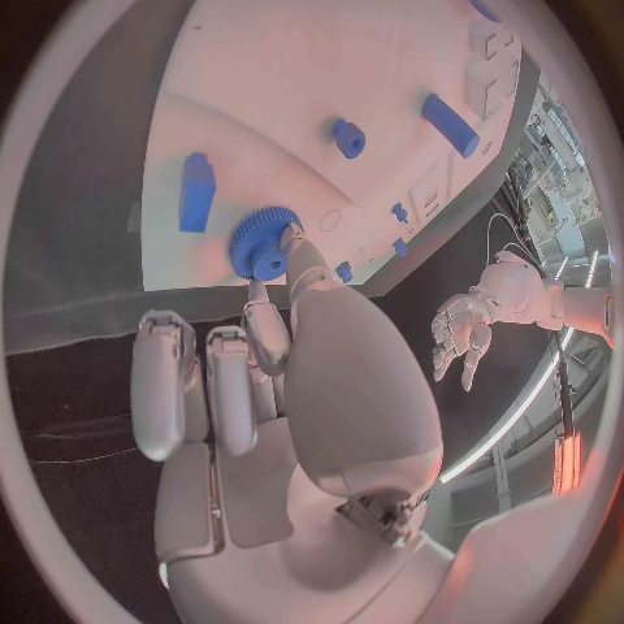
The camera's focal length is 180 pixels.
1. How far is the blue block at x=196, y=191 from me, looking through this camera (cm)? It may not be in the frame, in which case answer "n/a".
5.4
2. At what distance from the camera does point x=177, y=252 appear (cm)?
9.8
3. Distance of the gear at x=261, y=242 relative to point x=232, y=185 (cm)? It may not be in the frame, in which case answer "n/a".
3.8
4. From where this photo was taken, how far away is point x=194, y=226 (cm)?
6.5
